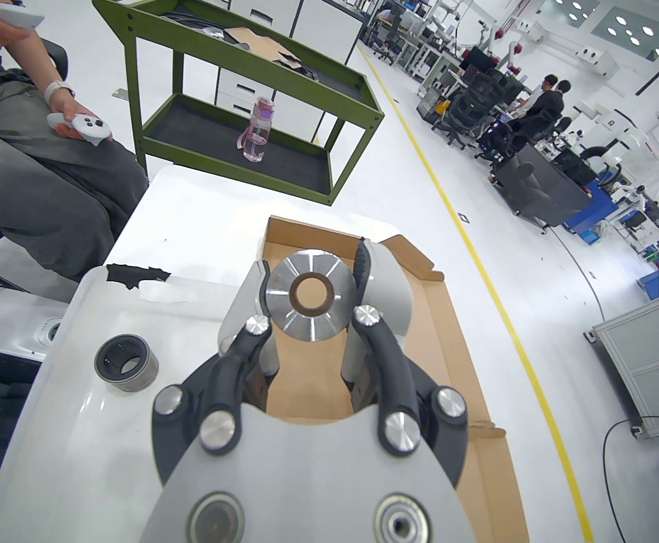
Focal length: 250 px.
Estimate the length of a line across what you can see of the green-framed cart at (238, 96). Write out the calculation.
Physical size ~ 66.9 cm
Opposite edges: (126, 74), (378, 125)
Size in pixels = sqrt((378 - 126)**2 + (125 - 74)**2) = 257 px
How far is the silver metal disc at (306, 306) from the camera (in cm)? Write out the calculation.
Physical size ~ 4.2 cm
Opposite edges: (297, 339), (324, 251)
Size in pixels = sqrt((324 - 297)**2 + (339 - 251)**2) = 92 px
Depth = focal length * physical size / size in pixels = 250 * 4.2 / 92 = 11.4 cm
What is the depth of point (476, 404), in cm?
46.0
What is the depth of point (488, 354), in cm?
141.1
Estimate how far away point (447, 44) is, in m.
4.437
